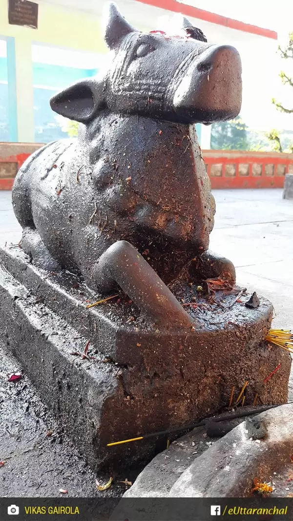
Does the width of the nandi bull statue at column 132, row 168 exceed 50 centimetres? Nope.
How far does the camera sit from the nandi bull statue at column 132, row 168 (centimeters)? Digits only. 115.4
